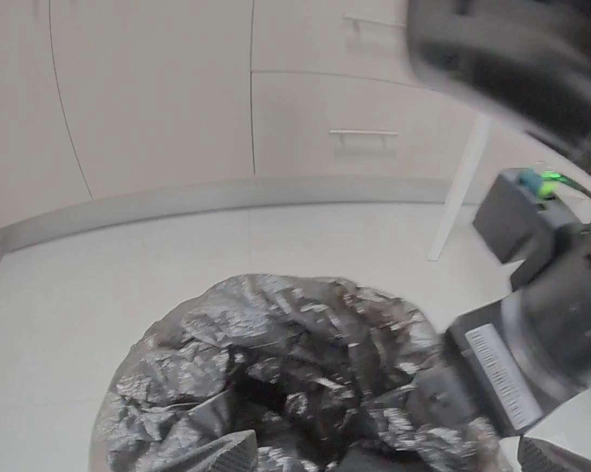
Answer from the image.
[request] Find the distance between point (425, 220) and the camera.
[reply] 729 millimetres
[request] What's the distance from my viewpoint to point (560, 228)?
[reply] 73 millimetres
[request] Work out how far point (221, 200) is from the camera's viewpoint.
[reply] 717 millimetres
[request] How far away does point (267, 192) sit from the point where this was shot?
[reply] 713 millimetres
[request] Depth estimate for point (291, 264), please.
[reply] 589 millimetres
